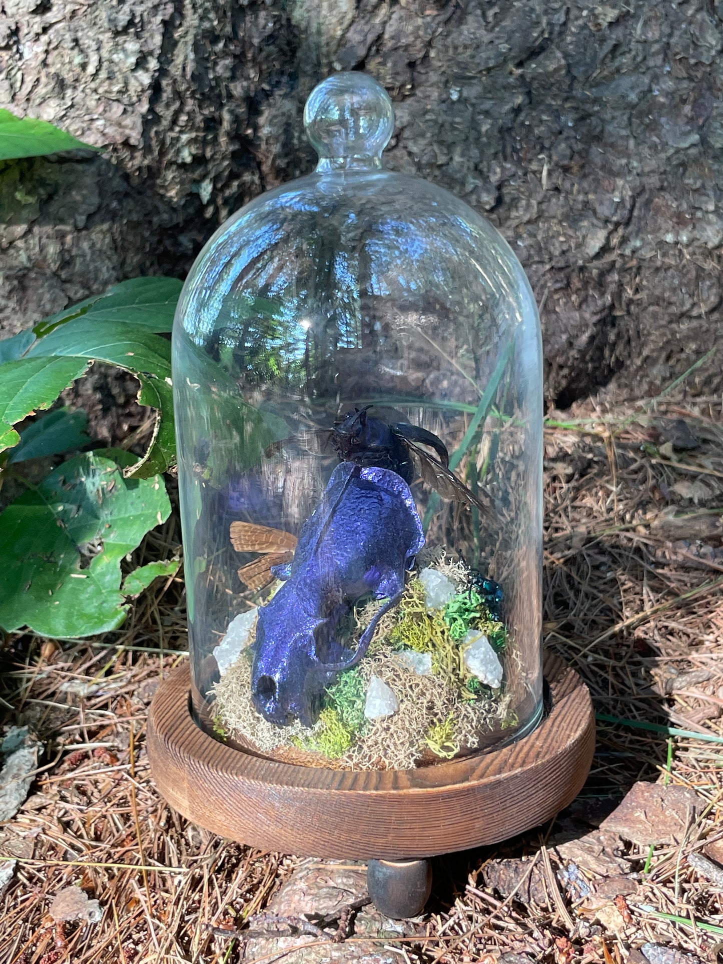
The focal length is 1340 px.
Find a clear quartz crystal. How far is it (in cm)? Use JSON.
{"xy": [235, 639], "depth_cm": 44.3}
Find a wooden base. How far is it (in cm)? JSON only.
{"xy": [374, 793], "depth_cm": 38.8}
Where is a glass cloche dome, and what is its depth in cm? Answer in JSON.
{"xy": [360, 463], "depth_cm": 42.3}
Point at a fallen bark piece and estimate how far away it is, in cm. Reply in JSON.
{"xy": [655, 814], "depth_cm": 45.9}
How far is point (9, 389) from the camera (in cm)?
46.0
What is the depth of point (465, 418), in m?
0.469
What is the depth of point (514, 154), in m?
0.605
